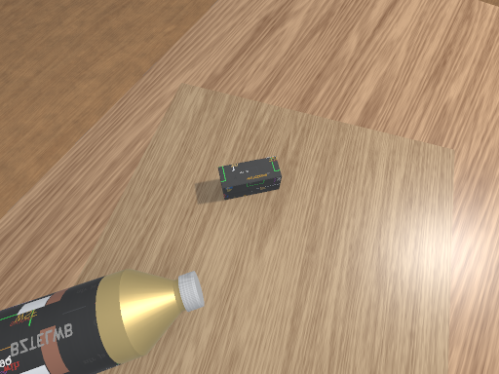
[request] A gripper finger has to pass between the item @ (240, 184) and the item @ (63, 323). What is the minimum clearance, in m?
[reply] 0.081
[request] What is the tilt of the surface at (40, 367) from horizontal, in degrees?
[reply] 33
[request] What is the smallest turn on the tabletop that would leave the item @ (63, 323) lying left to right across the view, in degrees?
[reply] 19
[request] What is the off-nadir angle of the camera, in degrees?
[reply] 24
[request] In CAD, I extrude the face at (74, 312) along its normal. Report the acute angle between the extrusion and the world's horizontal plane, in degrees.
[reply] 75
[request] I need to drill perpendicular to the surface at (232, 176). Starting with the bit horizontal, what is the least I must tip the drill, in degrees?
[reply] 90
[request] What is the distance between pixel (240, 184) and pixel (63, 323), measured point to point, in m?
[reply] 0.176
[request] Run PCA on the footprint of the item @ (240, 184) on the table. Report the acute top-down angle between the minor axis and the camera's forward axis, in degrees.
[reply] 12
